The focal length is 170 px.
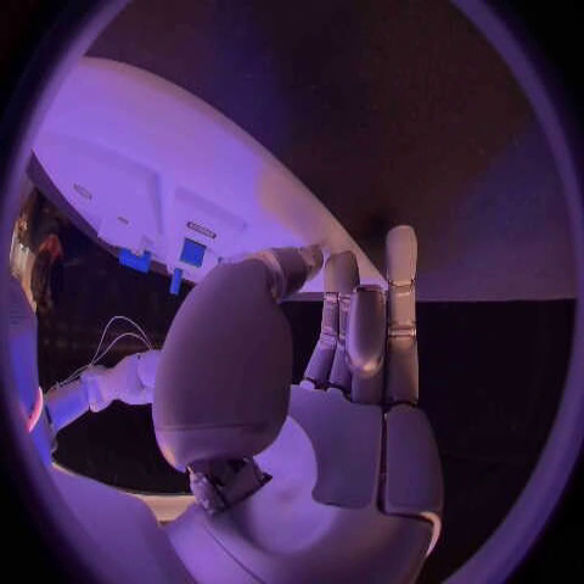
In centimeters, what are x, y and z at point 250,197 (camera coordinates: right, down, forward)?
(-2.6, -4.6, 9.1)

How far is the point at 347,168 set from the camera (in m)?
0.068

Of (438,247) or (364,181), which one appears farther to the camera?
(438,247)

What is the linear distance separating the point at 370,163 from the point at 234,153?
0.064 m

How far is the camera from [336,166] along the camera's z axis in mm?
69

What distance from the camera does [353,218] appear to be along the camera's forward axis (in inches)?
3.88

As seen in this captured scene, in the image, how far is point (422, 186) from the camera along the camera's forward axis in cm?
6.3

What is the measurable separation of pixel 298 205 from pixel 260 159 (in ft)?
0.106

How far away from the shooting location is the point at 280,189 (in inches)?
3.29

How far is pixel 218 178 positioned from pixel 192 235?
0.068 metres

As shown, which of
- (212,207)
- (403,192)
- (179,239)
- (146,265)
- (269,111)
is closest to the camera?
(269,111)

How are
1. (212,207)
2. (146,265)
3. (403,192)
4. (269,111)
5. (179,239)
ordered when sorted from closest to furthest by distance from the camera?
(269,111), (403,192), (212,207), (179,239), (146,265)

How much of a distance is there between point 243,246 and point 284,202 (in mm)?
74

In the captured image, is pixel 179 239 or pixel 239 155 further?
pixel 179 239

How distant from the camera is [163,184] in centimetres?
7.8

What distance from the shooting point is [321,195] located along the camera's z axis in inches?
3.41

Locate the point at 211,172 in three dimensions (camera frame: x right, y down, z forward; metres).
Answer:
(-0.045, -0.053, 0.074)

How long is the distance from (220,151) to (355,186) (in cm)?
7.0

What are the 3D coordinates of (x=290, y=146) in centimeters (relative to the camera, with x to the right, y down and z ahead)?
(-0.2, -5.3, 6.3)

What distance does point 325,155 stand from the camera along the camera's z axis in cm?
6.5

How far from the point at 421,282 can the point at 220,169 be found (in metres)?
0.213

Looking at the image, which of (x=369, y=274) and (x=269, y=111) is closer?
(x=269, y=111)

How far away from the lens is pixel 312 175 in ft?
0.250
